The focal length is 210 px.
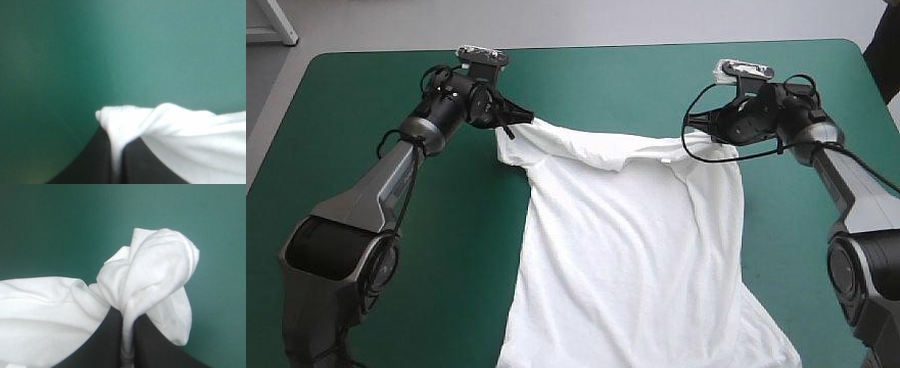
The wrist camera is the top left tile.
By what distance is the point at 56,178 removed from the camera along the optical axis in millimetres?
67

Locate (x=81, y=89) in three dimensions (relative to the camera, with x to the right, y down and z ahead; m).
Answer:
(-0.042, -0.002, 0.217)

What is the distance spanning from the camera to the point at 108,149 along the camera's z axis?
0.286 feet

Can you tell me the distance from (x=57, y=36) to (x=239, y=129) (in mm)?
199

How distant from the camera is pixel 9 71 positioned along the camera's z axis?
22.7cm

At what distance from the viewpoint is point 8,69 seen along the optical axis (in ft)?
0.748

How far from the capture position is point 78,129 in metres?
0.210

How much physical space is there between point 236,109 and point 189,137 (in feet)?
0.175

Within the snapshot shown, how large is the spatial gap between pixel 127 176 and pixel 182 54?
0.169m

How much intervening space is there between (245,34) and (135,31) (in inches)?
4.24

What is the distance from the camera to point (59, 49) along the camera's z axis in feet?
0.743

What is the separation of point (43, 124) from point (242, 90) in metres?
0.192

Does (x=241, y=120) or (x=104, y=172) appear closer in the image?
(x=104, y=172)

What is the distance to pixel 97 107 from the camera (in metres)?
0.212

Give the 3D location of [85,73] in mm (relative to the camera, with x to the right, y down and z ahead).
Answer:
(-39, -19, 219)

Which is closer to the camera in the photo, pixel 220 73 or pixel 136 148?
pixel 136 148

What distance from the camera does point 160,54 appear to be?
0.214 meters

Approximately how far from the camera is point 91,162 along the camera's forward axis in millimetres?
77

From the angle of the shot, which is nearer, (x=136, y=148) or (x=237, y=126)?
(x=136, y=148)

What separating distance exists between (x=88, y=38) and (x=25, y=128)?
0.112m

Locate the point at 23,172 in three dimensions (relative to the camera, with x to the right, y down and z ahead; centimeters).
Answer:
(-9.5, 7.6, 20.9)
